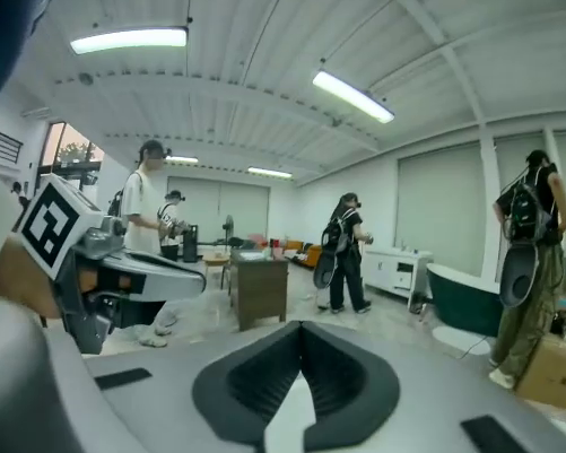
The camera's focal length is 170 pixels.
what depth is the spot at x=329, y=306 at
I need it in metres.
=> 2.29 m
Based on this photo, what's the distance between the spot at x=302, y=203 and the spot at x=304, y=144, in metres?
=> 2.79 m
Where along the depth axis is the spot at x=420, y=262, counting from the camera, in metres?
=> 2.08 m
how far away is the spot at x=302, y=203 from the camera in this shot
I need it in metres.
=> 6.28 m
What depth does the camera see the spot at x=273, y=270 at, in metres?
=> 1.59 m
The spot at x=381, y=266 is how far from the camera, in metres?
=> 2.66 m
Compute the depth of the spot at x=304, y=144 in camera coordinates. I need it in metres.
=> 3.71 m
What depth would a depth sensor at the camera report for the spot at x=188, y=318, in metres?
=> 1.79 m
